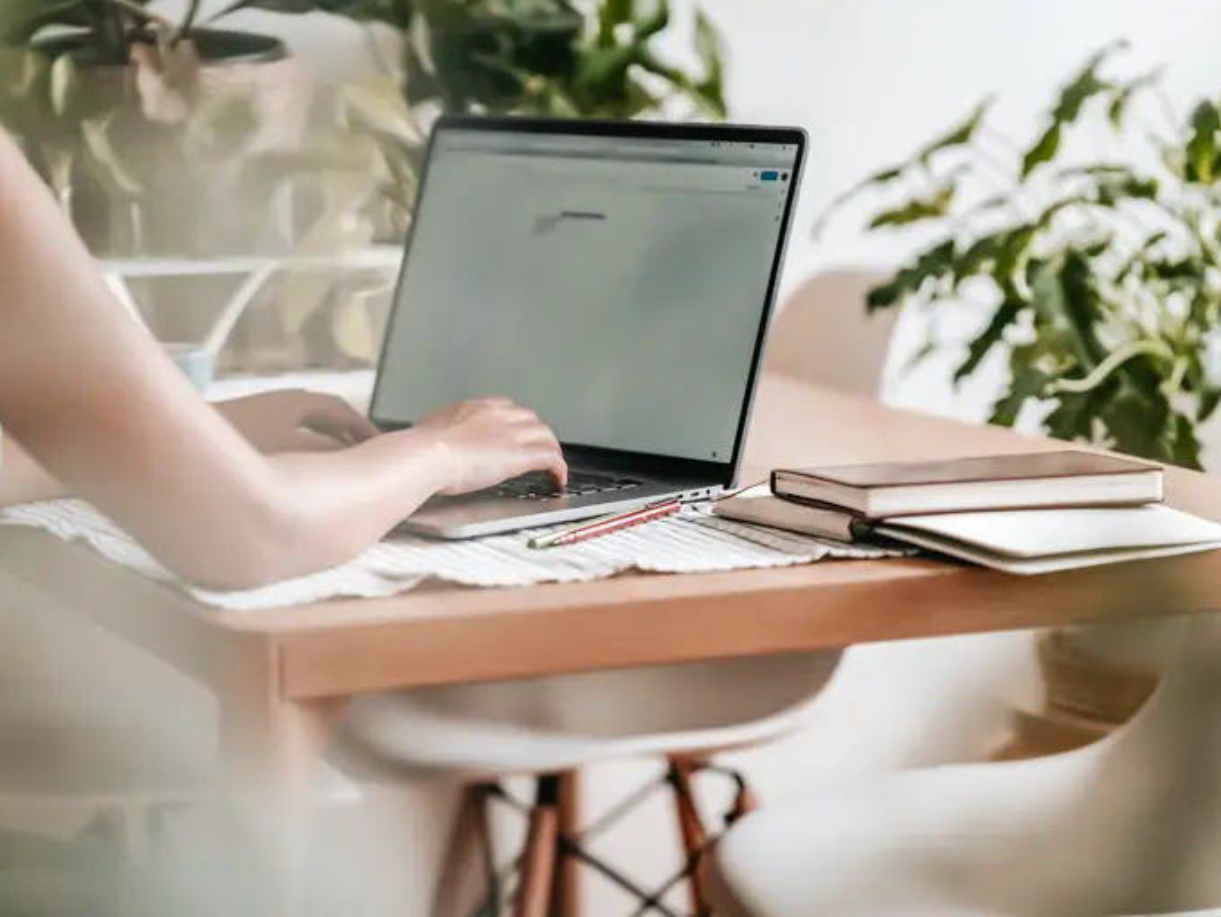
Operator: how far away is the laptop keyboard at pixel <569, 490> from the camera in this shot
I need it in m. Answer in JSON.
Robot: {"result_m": 1.620}
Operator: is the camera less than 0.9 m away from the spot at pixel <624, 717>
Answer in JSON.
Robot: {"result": false}
